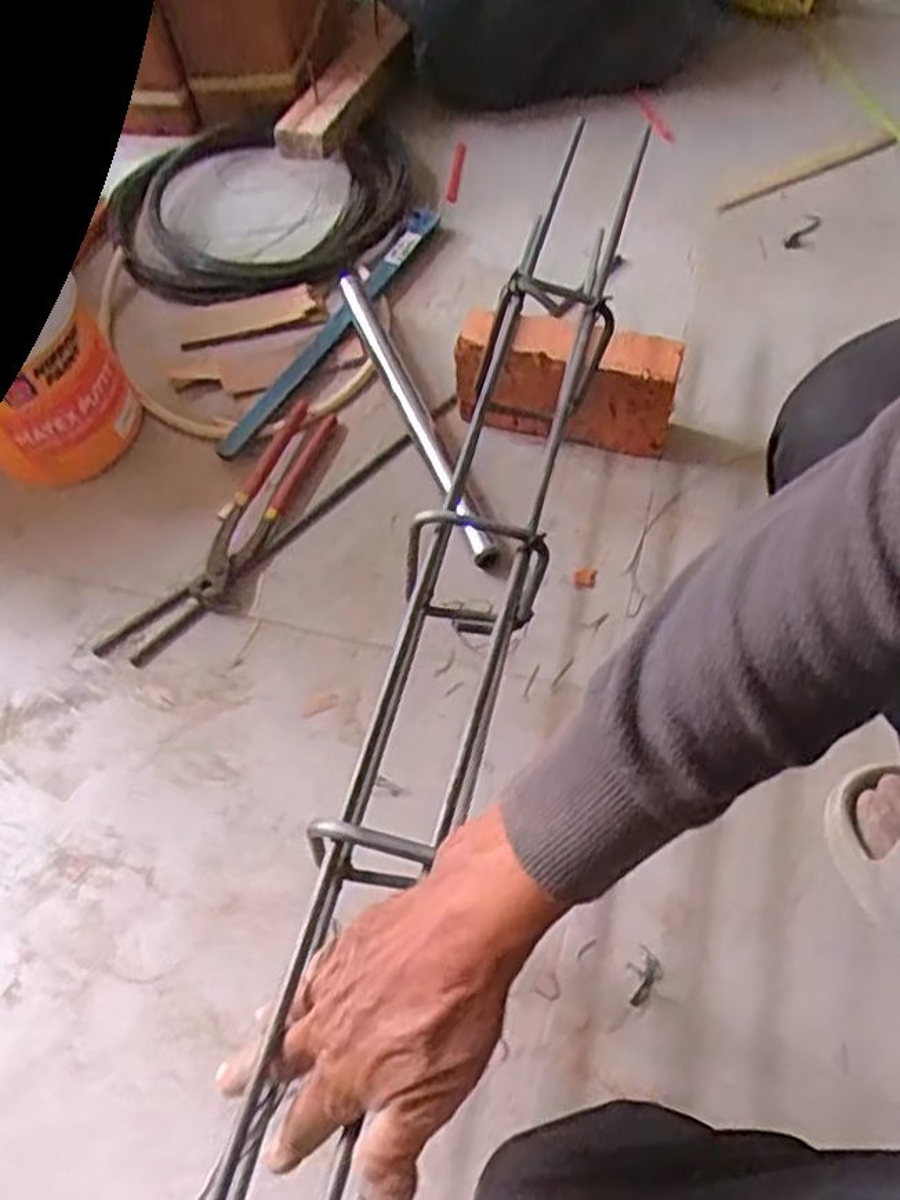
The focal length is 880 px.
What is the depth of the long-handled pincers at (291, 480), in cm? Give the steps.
Endpoints: (330, 414), (200, 607)
Real span ≈ 20.6 cm
Span in the image = √((330 − 200)² + (607 − 414)²) = 233 px
Distance from the camera = focal length × real span / span in the image = 880 × 20.6 / 233 = 77.8 cm
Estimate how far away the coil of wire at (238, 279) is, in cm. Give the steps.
Endpoints: (110, 237), (411, 179)
Real span ≈ 34.5 cm
Span in the image = √((411 − 110)² + (237 − 179)²) = 307 px
Distance from the camera = focal length × real span / span in the image = 880 × 34.5 / 307 = 98.9 cm
